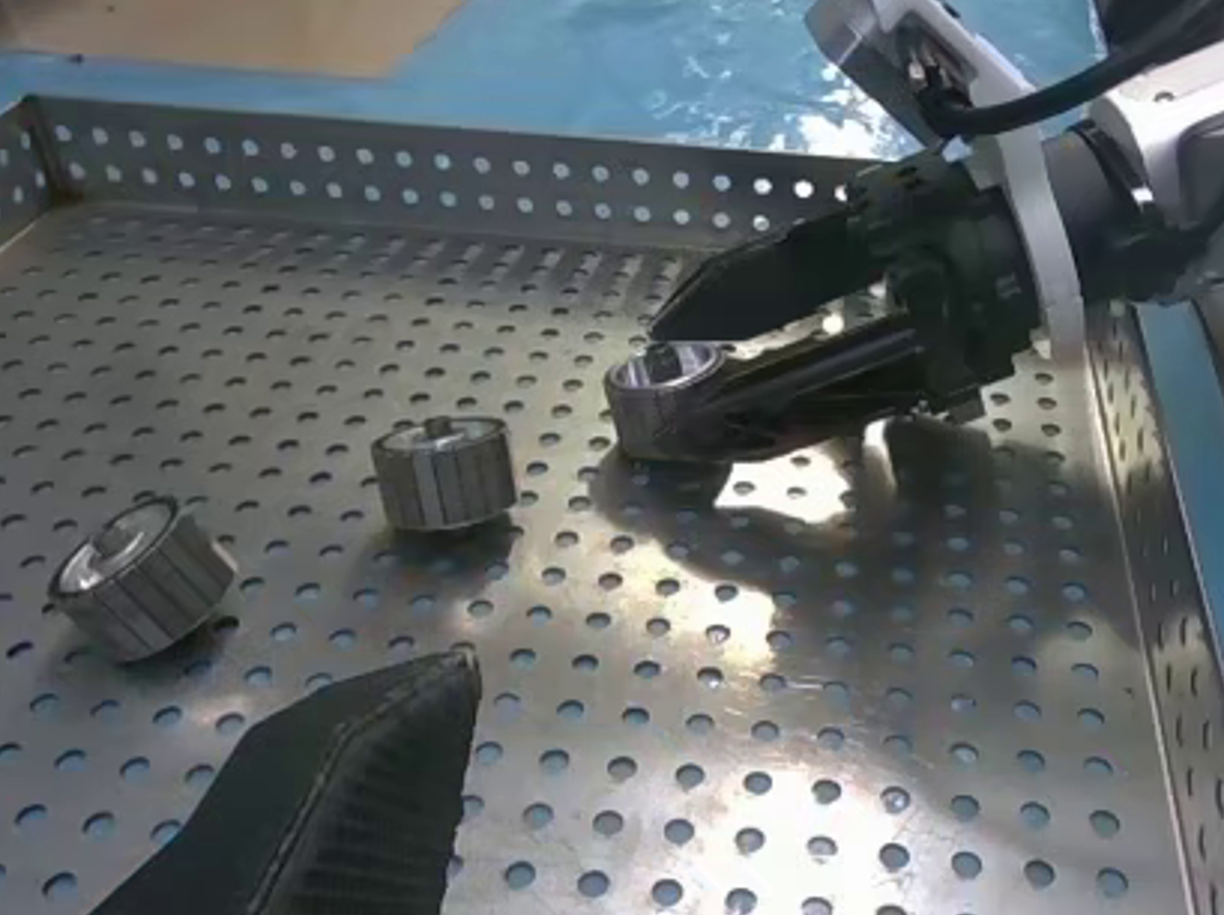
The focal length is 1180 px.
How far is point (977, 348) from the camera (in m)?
0.30
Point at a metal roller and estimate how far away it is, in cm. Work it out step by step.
Pixel: (145, 578)
Edges: (89, 635), (199, 525)
Size in pixels = √((199 - 89)² + (635 - 525)²) = 156 px
Actual size ≈ 3.5 cm
Depth = focal length · actual size / size in pixels = 1180 · 3.5 / 156 = 26.5 cm
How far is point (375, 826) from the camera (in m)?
0.08
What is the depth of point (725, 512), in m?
0.33
